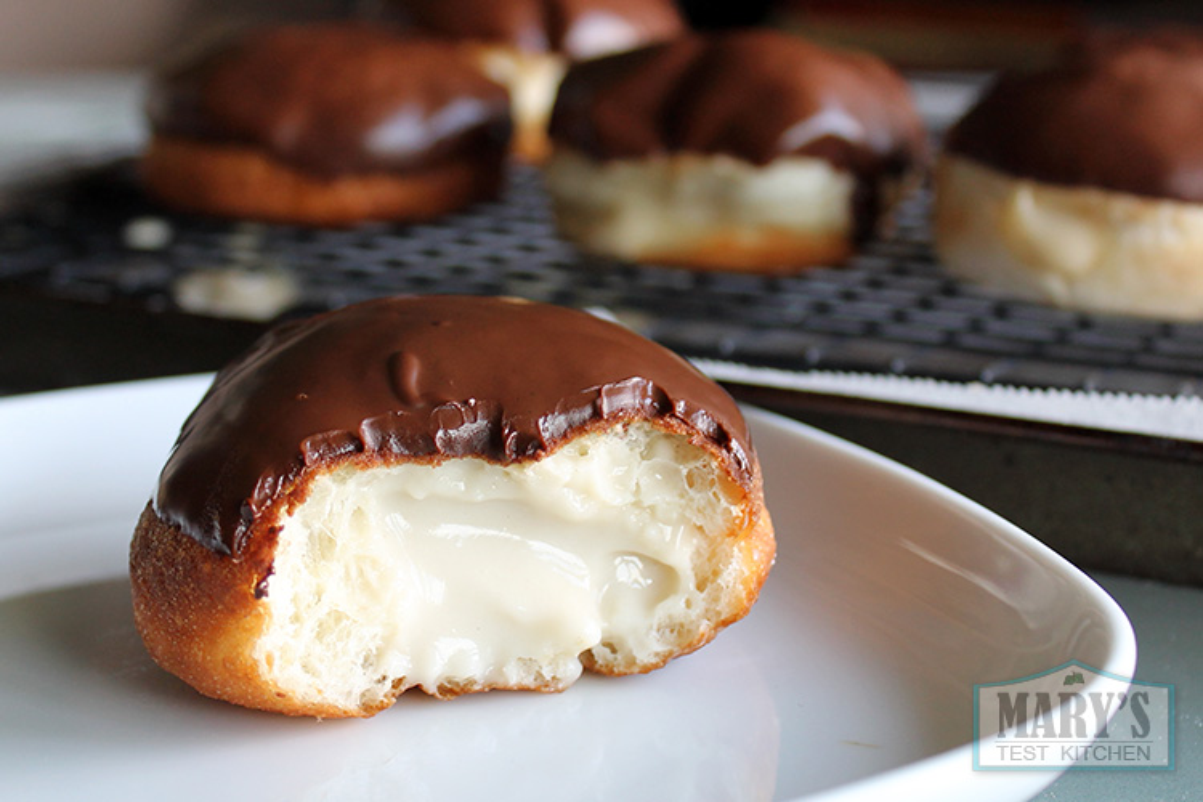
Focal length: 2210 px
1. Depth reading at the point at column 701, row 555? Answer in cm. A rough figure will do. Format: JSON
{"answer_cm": 30}
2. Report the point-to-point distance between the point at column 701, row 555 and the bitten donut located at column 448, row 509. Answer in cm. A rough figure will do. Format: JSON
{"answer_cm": 4}
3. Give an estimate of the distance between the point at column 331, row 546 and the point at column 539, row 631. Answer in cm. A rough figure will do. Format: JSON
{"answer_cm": 3}
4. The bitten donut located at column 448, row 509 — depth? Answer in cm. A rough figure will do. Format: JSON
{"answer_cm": 29}
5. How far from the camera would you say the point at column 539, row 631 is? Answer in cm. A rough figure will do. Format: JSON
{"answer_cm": 29}
